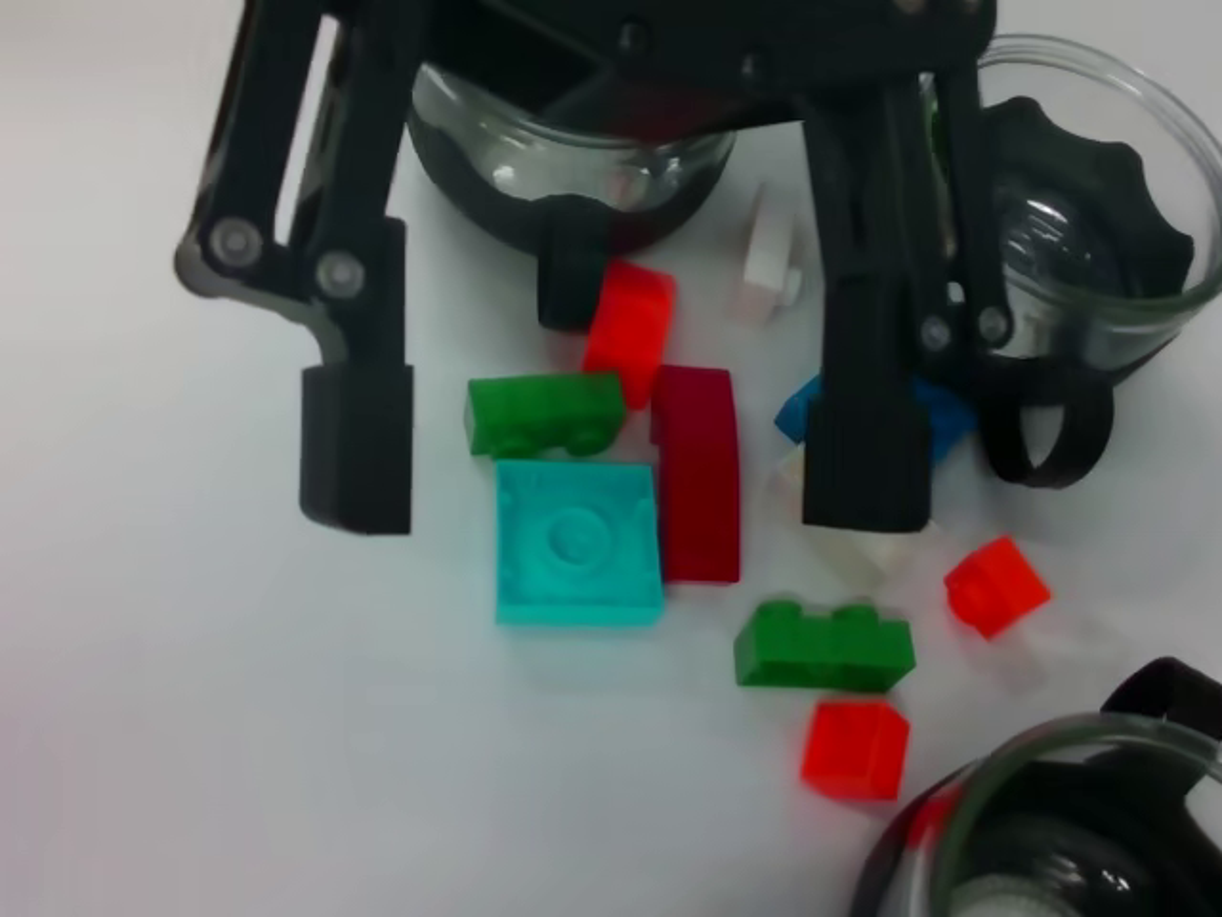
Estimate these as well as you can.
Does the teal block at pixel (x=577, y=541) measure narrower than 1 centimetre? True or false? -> false
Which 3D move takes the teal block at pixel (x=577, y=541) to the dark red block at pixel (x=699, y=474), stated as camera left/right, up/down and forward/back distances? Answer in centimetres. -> 2.5 right, 1.3 up, 1.1 forward
